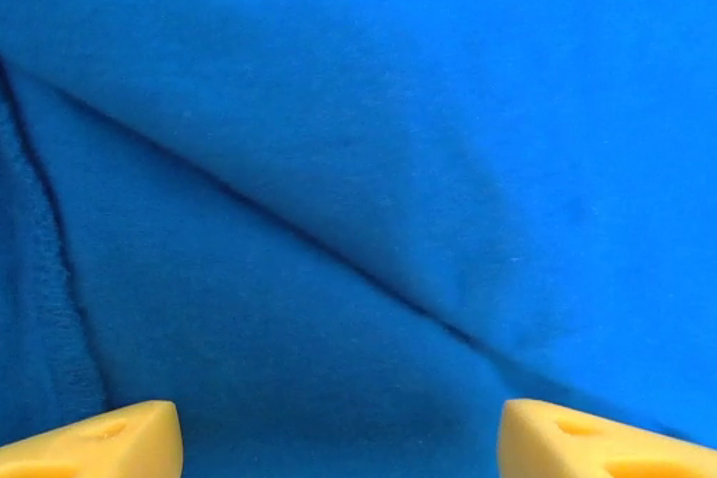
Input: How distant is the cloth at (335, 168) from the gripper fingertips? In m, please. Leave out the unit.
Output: 0.046
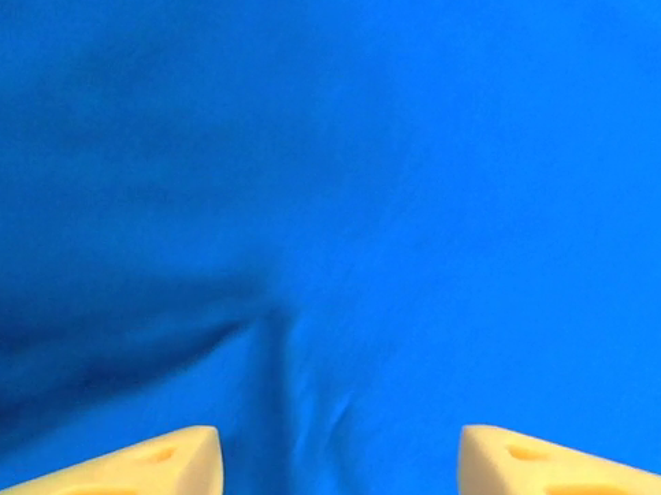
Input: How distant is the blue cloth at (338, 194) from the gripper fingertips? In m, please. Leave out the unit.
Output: 0.075
